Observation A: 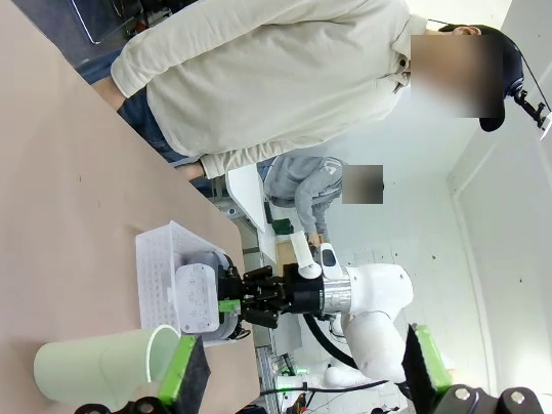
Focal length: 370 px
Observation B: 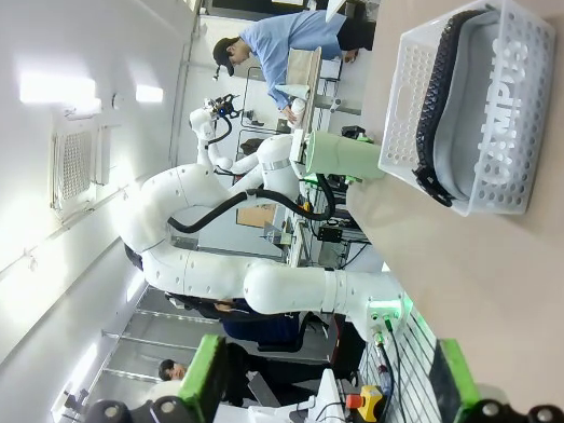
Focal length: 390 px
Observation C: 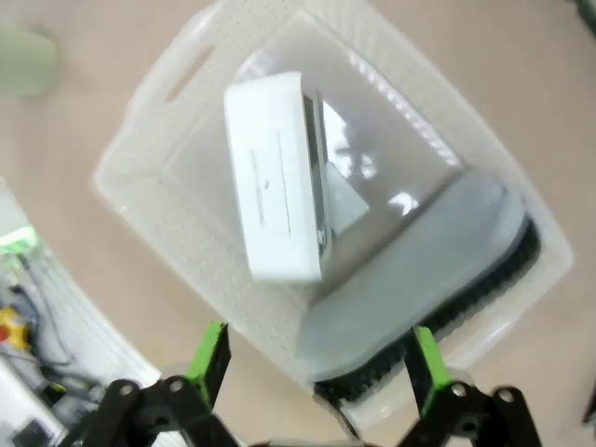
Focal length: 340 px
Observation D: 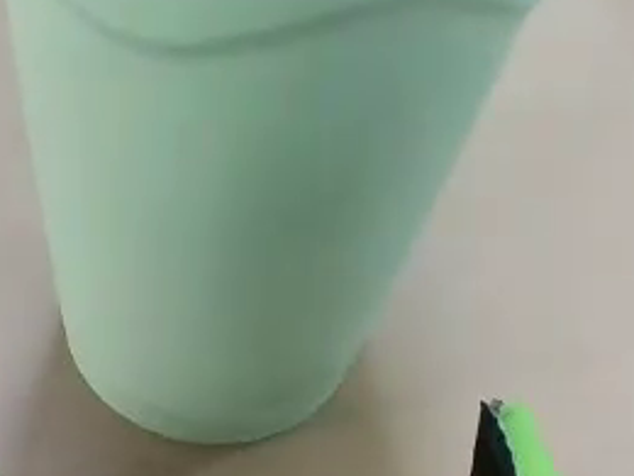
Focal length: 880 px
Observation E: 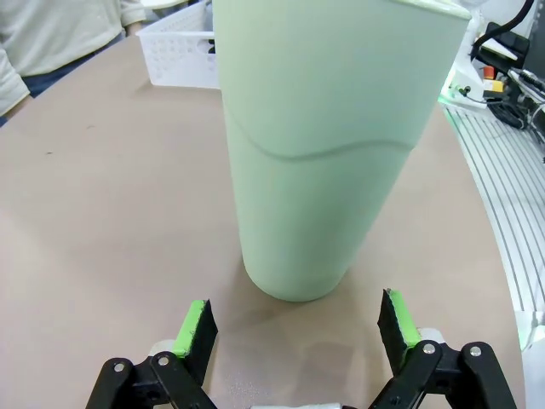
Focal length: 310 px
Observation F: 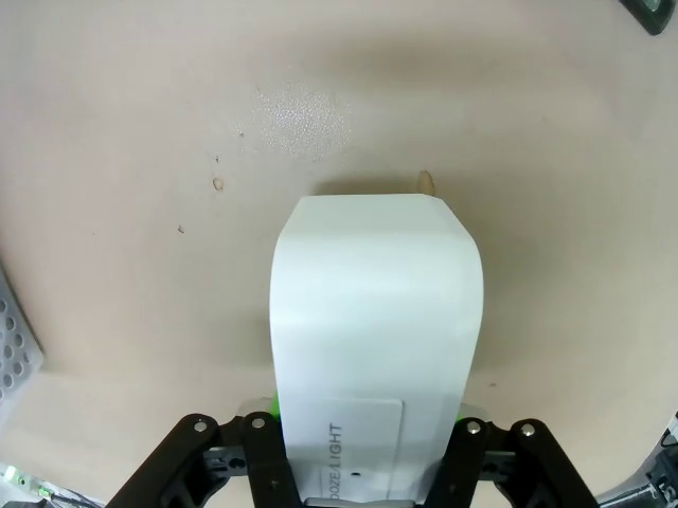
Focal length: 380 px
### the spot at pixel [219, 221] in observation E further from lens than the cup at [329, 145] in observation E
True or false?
True.

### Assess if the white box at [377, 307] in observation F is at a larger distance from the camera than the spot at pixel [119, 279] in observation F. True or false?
False.

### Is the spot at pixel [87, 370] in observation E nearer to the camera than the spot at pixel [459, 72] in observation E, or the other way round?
The spot at pixel [87, 370] in observation E sits closer.

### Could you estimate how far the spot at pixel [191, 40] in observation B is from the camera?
519.4 cm or so.

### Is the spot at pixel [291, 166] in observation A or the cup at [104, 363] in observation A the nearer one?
The cup at [104, 363] in observation A is closer to the camera.

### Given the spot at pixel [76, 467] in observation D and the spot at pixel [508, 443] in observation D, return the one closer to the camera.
The spot at pixel [508, 443] in observation D is the nearer one.

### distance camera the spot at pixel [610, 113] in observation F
The camera is 11.7 cm from the spot at pixel [610, 113] in observation F.

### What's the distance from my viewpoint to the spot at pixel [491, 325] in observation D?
Somewhere near 21.0 cm.

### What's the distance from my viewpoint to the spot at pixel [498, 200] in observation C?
Close to 18.4 cm.

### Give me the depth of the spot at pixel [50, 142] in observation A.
About 41.8 cm from the camera.

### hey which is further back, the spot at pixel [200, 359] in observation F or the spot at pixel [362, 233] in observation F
It's the spot at pixel [200, 359] in observation F.

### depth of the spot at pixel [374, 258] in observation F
It's 8.3 cm away.

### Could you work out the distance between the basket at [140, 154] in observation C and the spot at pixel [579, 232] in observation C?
About 39.9 cm, straight-line.

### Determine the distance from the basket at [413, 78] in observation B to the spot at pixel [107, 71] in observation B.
roughly 318.4 cm

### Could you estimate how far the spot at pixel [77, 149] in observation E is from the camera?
26.0 cm from the camera.

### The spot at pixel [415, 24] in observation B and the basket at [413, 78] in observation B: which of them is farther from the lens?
I think the spot at pixel [415, 24] in observation B.

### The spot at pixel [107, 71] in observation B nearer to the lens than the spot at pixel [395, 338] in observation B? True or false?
False.

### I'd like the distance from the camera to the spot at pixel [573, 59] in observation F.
Estimated at 11.0 cm.

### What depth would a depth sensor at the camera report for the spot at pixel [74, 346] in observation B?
That's 290.3 cm.

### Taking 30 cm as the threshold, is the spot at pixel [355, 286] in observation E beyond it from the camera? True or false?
False.

